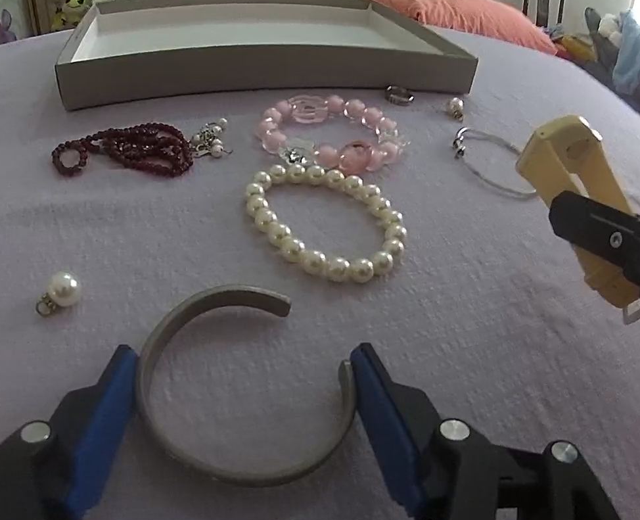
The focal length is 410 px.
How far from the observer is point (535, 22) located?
7.170 feet

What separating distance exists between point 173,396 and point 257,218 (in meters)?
0.082

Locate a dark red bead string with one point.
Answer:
[123,149]

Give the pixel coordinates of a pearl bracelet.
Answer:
[326,221]

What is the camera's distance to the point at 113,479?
3.66 inches

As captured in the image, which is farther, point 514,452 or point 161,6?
point 161,6

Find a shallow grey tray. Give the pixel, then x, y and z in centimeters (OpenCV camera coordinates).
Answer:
(248, 77), at (-4.5, -12.4, 25.0)

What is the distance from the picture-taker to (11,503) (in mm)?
43

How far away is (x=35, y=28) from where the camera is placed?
1.512m

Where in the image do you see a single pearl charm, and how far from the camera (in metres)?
(60, 290), 0.122 metres

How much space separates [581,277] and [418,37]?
0.979 feet

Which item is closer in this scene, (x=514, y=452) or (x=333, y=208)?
(x=514, y=452)

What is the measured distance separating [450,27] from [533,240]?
1.289 meters

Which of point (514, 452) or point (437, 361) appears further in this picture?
point (437, 361)

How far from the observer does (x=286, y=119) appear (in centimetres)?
23.5

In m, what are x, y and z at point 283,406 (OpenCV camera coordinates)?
(-0.010, 0.046, 0.120)

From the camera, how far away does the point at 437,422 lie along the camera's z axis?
0.270 feet

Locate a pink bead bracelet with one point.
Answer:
[330, 133]

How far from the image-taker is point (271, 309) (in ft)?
0.461

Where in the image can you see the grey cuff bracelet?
(241, 465)

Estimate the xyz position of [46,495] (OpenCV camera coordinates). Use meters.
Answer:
(-0.046, 0.043, 0.051)

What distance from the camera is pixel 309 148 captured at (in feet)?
0.686

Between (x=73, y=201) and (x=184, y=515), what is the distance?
5.75 inches
